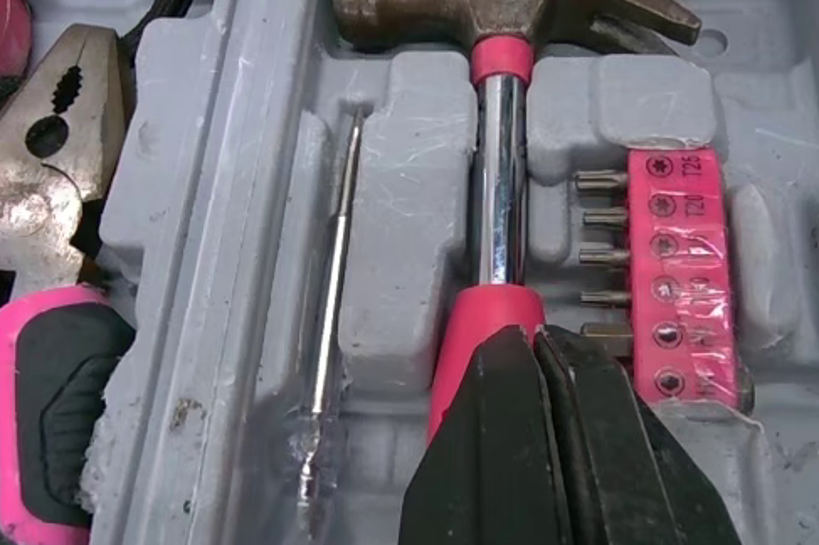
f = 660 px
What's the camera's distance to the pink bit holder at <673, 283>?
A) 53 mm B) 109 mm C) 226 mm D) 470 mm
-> B
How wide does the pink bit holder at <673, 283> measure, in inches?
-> 0.7 in
